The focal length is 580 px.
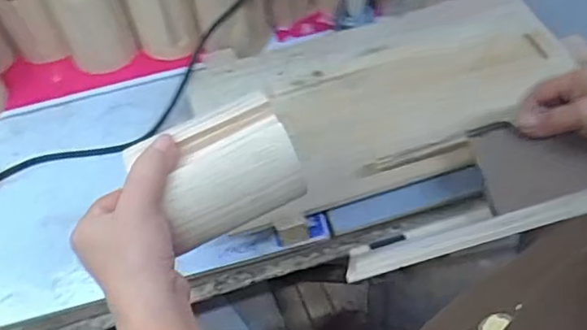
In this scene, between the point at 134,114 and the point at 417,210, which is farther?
the point at 134,114

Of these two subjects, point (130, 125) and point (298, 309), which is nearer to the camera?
point (130, 125)

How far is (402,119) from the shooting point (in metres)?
0.577

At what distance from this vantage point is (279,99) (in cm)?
59.8

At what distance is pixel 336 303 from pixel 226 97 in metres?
0.717

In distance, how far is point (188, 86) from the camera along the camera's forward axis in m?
0.639

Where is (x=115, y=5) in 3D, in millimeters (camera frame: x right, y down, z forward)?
(-190, -171, 623)

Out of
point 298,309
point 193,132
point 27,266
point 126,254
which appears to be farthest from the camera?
point 298,309

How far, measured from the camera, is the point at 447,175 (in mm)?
547

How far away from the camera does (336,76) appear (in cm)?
61.3

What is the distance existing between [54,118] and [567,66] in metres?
0.557

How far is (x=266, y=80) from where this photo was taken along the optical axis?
614 millimetres

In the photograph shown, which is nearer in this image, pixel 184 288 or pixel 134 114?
pixel 184 288

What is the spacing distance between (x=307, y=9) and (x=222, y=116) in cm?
39.5

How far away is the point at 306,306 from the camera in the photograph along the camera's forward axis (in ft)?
4.023

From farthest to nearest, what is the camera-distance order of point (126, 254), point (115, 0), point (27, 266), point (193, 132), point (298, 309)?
point (298, 309)
point (115, 0)
point (27, 266)
point (193, 132)
point (126, 254)

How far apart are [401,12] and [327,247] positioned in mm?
297

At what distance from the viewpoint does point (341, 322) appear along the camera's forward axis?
3.862ft

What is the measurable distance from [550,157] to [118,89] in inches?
18.14

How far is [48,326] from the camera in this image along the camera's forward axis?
53.1cm

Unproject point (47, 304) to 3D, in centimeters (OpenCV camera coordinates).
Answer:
(-21.6, 12.3, 51.3)

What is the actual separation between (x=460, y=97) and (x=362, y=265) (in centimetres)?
21.6

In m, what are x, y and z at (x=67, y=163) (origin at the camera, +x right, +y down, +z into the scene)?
(-0.235, -0.001, 0.606)
